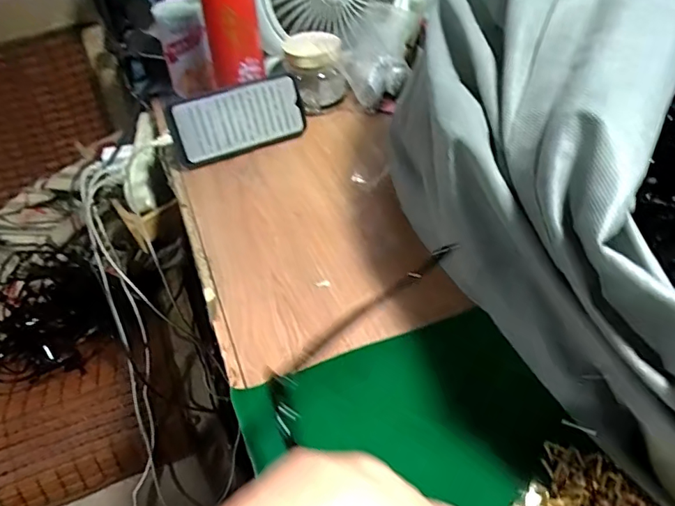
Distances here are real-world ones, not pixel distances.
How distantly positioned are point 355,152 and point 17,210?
711 mm

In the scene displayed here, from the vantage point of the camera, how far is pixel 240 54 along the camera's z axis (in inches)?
24.92

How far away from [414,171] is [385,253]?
9.1cm

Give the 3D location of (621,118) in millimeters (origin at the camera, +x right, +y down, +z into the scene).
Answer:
(154, -73, 286)

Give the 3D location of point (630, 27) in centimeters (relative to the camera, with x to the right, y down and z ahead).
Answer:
(18.5, -14.2, 33.3)

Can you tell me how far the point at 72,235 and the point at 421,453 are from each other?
78.4 centimetres

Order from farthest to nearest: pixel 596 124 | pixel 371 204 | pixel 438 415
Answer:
pixel 371 204, pixel 438 415, pixel 596 124

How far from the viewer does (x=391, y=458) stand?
41.0cm

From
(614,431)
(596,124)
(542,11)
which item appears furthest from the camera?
(542,11)

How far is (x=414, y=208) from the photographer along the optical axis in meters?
0.506

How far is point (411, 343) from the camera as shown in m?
0.436

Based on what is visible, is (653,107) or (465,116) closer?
(653,107)

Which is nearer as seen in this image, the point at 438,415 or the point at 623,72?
the point at 623,72

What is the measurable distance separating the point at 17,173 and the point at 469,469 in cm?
102.2

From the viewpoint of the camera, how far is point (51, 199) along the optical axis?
98.8 cm

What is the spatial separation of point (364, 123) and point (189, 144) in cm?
23.4

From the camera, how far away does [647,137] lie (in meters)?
0.285

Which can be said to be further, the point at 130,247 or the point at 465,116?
the point at 130,247

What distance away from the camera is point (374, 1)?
0.731m

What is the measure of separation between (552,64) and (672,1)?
0.269ft

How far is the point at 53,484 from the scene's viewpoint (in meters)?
0.807

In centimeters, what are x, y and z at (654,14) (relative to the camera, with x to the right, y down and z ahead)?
(20.3, -15.3, 33.7)

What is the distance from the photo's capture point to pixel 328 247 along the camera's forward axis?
1.755 ft
